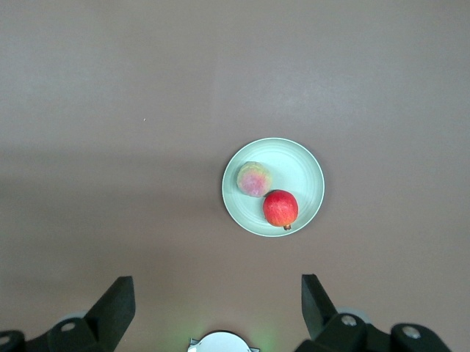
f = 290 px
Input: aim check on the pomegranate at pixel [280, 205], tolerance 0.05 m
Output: No
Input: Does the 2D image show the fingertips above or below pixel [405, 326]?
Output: Above
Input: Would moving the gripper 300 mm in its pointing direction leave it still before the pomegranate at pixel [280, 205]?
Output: Yes
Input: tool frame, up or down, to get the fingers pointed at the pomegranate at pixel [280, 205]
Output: Down
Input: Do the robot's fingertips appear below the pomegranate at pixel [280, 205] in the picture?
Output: Yes
